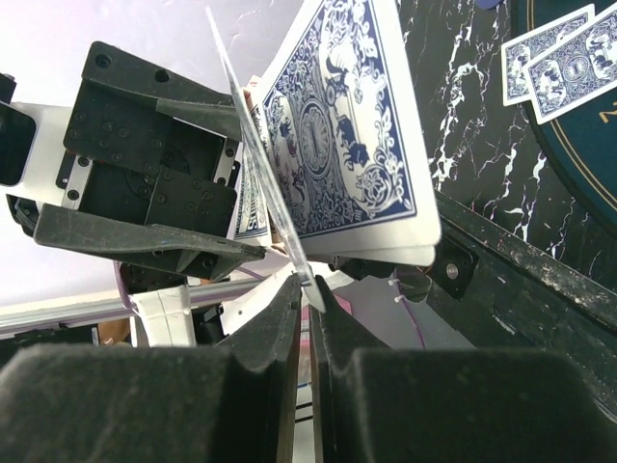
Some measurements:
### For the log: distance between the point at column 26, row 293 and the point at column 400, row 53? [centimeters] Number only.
81

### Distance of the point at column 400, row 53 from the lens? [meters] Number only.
0.07

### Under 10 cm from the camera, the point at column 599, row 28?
no

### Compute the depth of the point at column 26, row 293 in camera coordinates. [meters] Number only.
0.67

